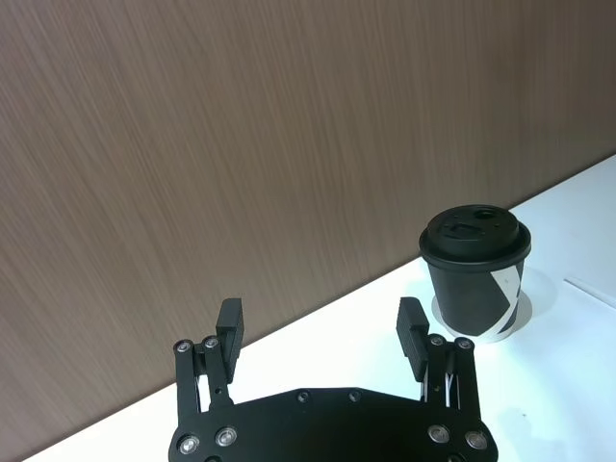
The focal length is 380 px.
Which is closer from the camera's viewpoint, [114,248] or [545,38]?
[114,248]

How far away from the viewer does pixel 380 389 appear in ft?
1.07

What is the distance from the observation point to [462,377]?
0.467 ft

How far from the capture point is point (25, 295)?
320mm

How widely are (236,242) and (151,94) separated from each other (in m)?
0.15

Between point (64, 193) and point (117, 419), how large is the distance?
0.23 m

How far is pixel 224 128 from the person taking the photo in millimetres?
348

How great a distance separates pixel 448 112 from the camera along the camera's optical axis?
0.45m

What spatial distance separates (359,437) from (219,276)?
0.30 meters

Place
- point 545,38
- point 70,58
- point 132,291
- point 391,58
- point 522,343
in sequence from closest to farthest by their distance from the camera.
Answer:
point 70,58 → point 522,343 → point 132,291 → point 391,58 → point 545,38

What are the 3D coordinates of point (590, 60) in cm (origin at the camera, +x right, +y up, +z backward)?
(39.7, 24.2, -52.6)

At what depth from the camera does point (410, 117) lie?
0.43m

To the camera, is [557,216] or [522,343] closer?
[522,343]

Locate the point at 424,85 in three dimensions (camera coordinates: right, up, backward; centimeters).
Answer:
(13.3, 16.7, -42.5)

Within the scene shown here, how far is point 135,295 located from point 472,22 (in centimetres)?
46.6

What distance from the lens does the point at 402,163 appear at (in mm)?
445

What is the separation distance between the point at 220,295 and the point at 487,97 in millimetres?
399

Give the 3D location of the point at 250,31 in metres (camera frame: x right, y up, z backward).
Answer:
(-0.050, 0.178, -0.333)

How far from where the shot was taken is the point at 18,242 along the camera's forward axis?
30.7 centimetres

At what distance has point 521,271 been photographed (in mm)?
308

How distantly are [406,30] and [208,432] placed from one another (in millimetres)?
415

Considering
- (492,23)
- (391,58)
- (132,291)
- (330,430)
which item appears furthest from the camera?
(492,23)

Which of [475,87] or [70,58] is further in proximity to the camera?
[475,87]
